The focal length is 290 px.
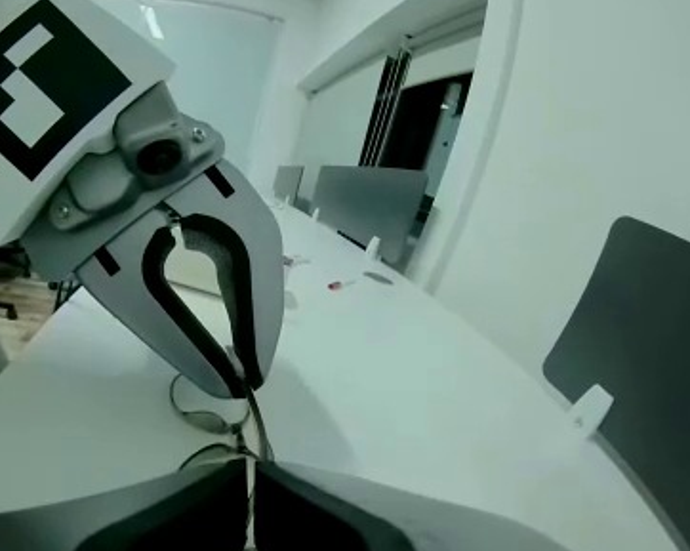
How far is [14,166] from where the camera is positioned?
55 millimetres

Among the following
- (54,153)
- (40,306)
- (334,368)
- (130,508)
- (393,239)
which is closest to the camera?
(130,508)

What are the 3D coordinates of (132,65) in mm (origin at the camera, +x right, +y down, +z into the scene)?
(-71, -83, 78)

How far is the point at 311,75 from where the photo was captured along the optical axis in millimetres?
2125

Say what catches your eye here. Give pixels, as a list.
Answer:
- glasses [206, 399]

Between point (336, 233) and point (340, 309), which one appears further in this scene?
point (336, 233)

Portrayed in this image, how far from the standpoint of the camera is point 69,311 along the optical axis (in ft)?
0.566

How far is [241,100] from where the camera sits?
2307 millimetres

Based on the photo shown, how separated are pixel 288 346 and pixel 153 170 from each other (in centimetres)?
19.9

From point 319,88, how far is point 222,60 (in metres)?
0.874

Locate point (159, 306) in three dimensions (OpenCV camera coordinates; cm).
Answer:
(-8.4, 1.2, 11.3)

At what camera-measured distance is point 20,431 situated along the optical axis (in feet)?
0.233

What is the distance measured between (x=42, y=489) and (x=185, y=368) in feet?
0.303

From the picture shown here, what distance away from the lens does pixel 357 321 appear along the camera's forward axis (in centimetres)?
38.1

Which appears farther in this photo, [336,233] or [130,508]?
[336,233]

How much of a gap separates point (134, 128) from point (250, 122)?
2.780m

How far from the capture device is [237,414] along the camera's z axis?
15.9cm

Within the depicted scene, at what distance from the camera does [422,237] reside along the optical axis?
81.1 cm
